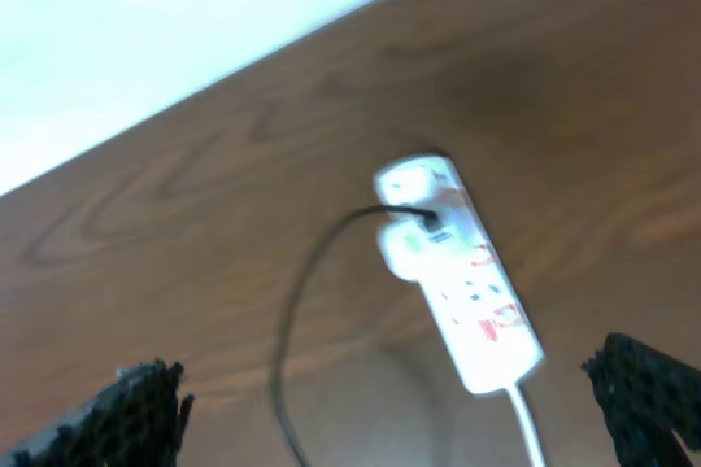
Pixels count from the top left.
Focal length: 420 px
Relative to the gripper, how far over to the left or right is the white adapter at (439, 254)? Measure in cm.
Right: 5.2 centimetres.
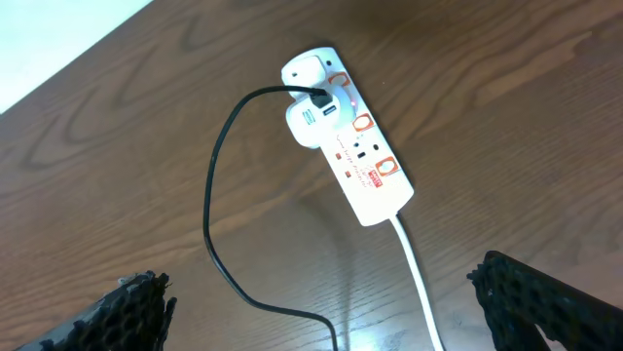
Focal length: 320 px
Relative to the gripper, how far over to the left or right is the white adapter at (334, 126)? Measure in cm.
Right: 2.4 centimetres.
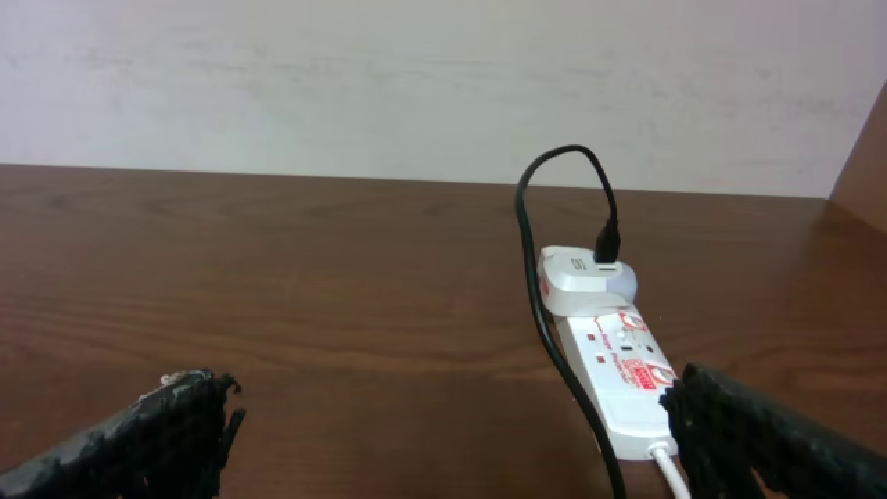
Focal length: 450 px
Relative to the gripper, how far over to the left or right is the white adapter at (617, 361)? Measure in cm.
Right: 11.9 centimetres.
